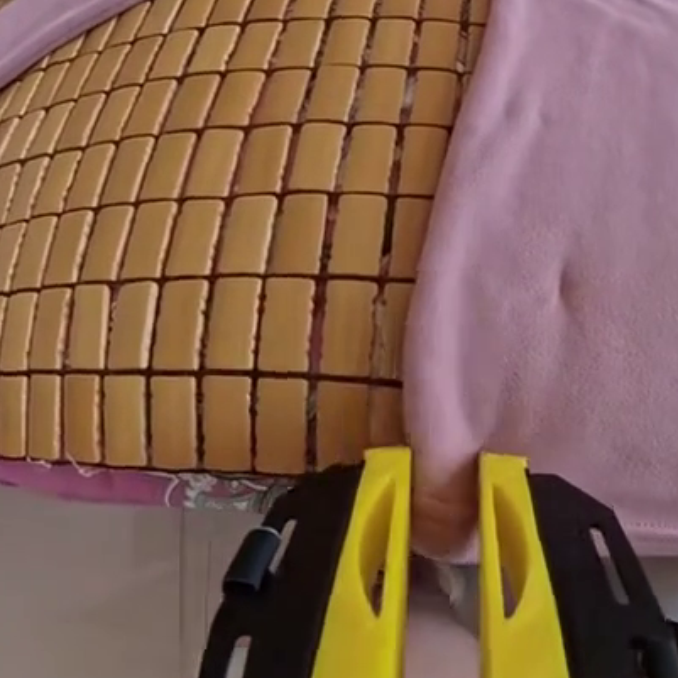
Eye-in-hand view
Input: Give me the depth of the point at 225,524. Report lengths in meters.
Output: Approximately 0.612 m.
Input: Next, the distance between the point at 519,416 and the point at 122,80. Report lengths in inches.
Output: Approximately 9.9 in.
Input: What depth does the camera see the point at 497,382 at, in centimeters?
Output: Approximately 15.4 cm.
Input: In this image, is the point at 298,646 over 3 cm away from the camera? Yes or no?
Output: Yes.
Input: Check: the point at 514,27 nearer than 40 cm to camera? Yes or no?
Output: Yes.
